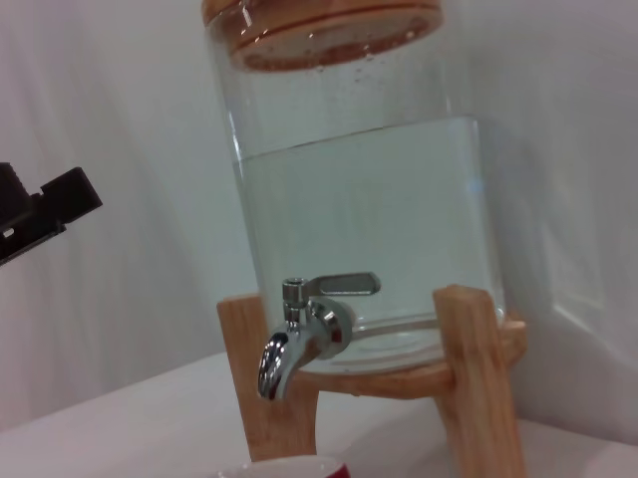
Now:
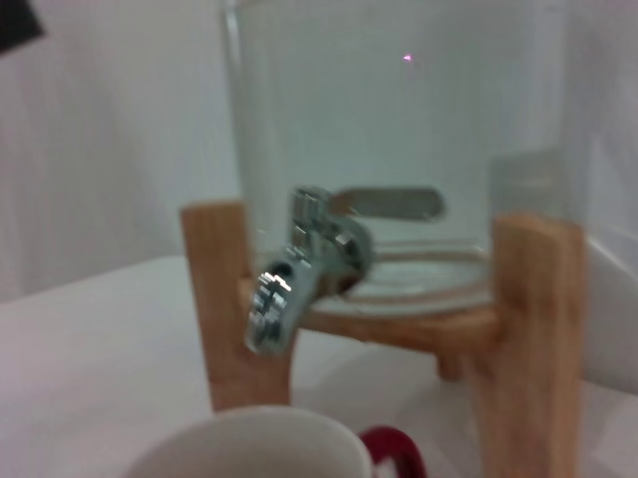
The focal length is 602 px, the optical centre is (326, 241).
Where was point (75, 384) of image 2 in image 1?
[147, 459]
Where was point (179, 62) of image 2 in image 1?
[229, 185]
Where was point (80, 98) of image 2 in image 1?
[152, 220]
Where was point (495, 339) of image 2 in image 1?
[449, 385]
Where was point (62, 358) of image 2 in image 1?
[137, 439]
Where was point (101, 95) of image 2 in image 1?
[169, 216]
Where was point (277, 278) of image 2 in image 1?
[277, 344]
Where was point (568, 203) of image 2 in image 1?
[537, 277]
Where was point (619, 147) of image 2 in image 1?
[566, 228]
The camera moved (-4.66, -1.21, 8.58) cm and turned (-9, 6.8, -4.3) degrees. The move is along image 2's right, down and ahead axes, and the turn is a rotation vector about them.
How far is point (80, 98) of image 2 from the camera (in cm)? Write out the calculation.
Match in image 1: (152, 220)
Lens distortion: small
With the camera's turn undone = (152, 220) rotated by (9, -6.8, 4.3) degrees = (73, 104)
Parallax in x = 73 - 80 = -7 px, too small to triangulate
Depth by eye ~ 78.4 cm
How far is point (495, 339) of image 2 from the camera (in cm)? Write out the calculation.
Match in image 1: (449, 385)
Lens distortion: small
With the camera's turn undone = (449, 385) rotated by (9, -6.8, 4.3) degrees = (367, 292)
Parallax in x = 367 - 495 = -128 px
Pixels from centre = 367 - 326 = 41 px
Depth = (focal length * move right - pixels from centre * move ahead) / parallax = (602 * (-4.66) - 41 * 8.58) / (-128) = (-2805.32 - 351.78) / (-128) = -3157.1 / (-128) = 24.7 cm
